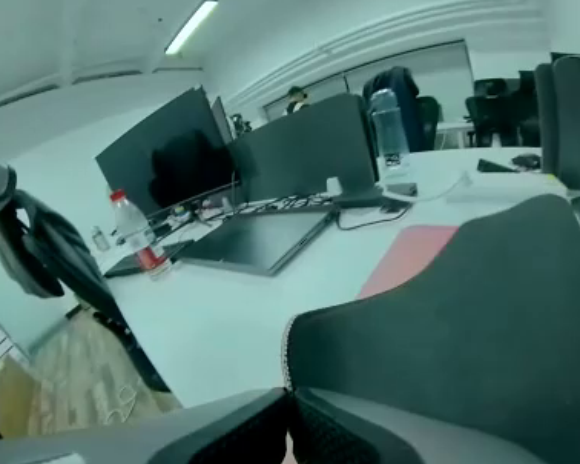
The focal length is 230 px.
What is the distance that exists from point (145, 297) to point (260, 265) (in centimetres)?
29.4

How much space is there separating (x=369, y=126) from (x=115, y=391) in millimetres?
2137

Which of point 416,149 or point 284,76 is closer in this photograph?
point 416,149

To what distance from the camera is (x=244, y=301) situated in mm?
310

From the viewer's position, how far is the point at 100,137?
10.286 ft

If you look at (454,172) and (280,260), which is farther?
(454,172)

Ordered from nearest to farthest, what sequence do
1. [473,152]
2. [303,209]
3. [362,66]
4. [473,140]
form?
1. [303,209]
2. [473,152]
3. [473,140]
4. [362,66]

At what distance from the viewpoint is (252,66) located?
369.8cm

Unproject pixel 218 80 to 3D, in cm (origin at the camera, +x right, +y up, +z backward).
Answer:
(-138.9, 305.8, -430.4)

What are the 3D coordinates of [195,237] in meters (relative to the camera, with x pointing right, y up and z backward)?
(-0.319, -0.012, -0.760)

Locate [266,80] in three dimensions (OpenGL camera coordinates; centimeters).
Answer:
(-37.2, 243.6, -352.6)

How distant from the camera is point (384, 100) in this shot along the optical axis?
1.990ft

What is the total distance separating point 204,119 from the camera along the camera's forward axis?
726 millimetres

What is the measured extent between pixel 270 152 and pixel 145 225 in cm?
41.9

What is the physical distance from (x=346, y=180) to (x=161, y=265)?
500 millimetres

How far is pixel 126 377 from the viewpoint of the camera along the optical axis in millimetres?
1328

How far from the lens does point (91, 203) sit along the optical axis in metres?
3.008

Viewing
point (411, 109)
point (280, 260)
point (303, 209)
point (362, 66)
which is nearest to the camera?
point (280, 260)

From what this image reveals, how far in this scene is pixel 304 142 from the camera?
24.76 inches

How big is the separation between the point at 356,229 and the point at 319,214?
0.293ft

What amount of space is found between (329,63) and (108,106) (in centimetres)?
353.5

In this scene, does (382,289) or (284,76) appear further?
(284,76)

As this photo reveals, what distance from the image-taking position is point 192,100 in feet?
2.313
